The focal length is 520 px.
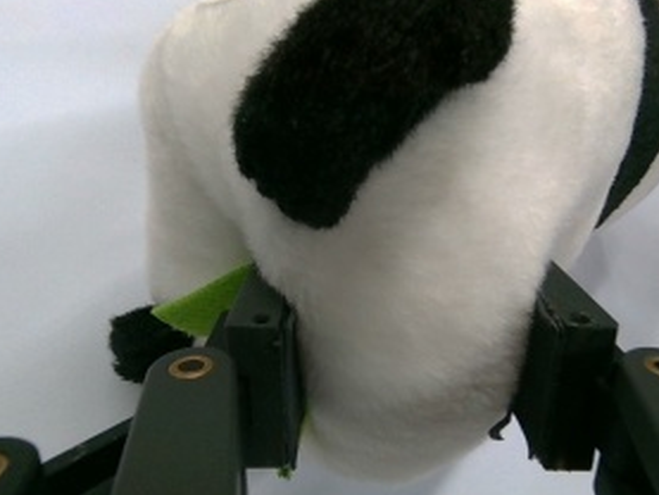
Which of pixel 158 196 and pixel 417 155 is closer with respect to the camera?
pixel 417 155

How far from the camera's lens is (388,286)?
0.079 metres

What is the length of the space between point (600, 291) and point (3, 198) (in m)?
0.267

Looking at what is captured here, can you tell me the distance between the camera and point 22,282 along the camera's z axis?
0.161m

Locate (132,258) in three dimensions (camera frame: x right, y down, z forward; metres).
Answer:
(-0.067, 0.004, 0.180)

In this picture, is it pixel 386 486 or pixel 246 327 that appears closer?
pixel 246 327

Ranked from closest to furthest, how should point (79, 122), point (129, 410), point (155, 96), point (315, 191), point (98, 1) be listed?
point (315, 191) < point (155, 96) < point (129, 410) < point (79, 122) < point (98, 1)

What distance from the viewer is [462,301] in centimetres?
7.9

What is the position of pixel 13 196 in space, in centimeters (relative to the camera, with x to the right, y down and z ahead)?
(-10.6, -1.7, 17.8)

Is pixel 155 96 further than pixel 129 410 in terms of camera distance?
No

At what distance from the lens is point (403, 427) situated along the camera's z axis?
0.283ft

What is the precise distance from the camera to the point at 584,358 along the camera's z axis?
2.88 inches

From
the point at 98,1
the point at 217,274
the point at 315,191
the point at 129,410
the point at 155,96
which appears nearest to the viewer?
the point at 315,191

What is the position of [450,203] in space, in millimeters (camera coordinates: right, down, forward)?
(18, -6, 76)

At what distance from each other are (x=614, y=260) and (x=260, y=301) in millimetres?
264

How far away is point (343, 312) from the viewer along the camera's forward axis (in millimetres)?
82

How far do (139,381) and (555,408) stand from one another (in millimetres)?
116

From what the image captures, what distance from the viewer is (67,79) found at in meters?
0.220

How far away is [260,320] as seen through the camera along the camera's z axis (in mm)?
81

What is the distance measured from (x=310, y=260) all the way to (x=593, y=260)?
245mm

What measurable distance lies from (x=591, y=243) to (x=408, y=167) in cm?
25.5

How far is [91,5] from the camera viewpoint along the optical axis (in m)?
0.257
